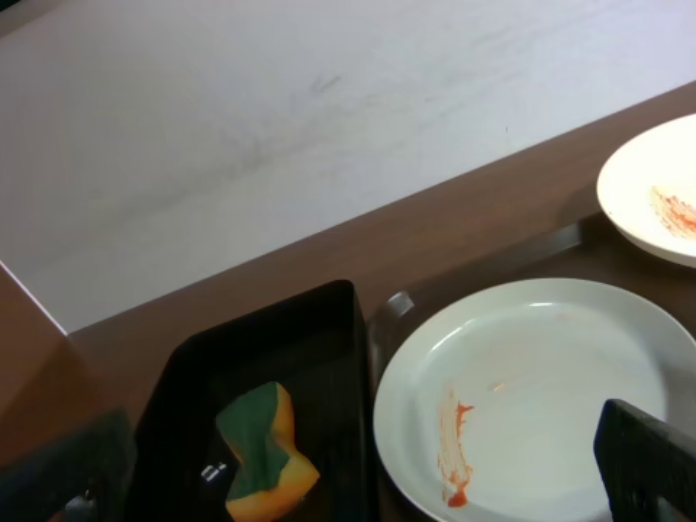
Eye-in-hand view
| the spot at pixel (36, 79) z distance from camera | 574 millimeters |
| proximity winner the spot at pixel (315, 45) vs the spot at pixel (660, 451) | The spot at pixel (660, 451) |
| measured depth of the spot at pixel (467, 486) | 254 millimeters |
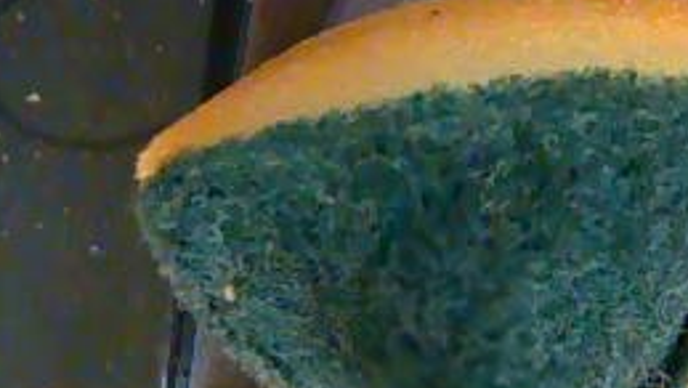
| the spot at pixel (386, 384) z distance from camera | 77 millimeters |
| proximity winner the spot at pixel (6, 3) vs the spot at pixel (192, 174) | The spot at pixel (192, 174) |
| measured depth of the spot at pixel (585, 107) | 66 millimeters |
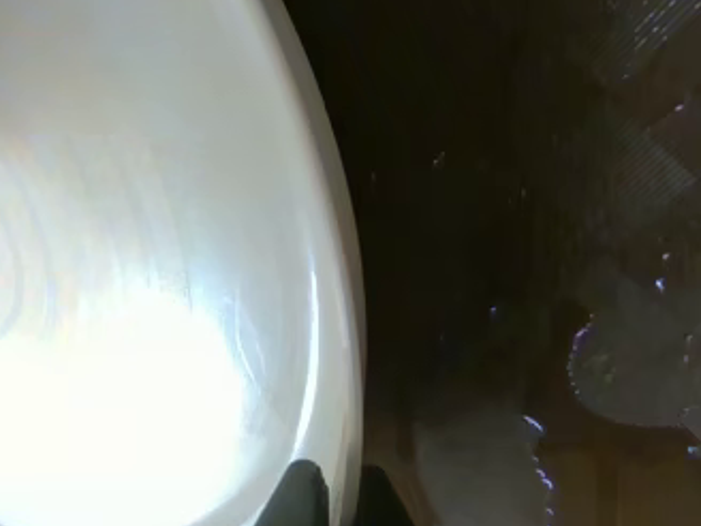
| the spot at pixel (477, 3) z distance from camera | 80 millimeters |
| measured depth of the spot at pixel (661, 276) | 85 millimeters |
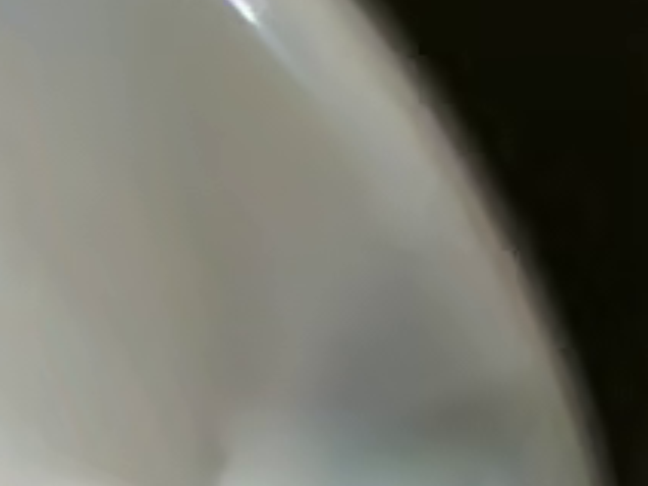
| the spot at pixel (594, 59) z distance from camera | 85 millimeters |
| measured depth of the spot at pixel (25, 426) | 124 millimeters |
